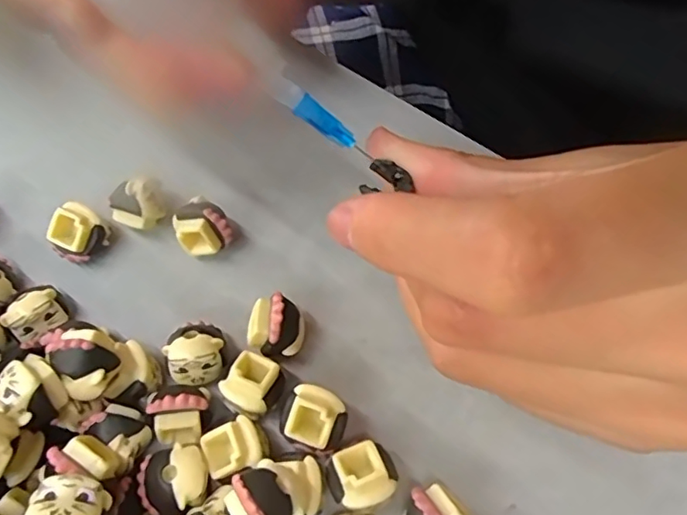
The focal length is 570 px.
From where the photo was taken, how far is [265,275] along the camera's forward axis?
0.556 ft

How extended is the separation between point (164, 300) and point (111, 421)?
4.1 centimetres

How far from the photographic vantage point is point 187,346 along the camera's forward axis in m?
0.144

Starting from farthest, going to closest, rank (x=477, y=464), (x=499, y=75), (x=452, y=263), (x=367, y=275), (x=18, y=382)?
(x=499, y=75), (x=367, y=275), (x=477, y=464), (x=18, y=382), (x=452, y=263)

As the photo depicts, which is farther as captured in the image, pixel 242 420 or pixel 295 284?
pixel 295 284

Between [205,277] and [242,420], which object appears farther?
[205,277]

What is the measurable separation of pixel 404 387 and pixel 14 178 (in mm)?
142

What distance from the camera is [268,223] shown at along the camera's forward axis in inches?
6.93

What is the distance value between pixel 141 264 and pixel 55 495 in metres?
0.076

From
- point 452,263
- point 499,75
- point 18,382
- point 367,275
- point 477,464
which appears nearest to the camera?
point 452,263

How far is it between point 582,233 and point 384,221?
0.099ft

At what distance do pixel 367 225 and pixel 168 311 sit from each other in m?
0.088

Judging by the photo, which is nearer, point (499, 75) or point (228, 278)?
point (228, 278)

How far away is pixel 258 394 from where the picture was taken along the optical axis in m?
0.141

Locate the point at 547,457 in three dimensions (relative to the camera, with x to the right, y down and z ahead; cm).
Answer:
(5.2, 5.1, 14.9)

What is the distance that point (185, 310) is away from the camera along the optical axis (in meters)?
0.163

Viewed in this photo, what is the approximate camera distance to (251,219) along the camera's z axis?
0.176m

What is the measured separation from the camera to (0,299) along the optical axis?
15.2 centimetres

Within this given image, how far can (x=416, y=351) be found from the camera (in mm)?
160

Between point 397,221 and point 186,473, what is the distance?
83 millimetres

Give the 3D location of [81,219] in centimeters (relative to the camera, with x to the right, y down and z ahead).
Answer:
(-7.6, -1.1, 15.8)

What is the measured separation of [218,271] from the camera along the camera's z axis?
169 millimetres

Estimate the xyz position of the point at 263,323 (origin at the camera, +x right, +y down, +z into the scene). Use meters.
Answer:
(-0.021, 0.017, 0.147)
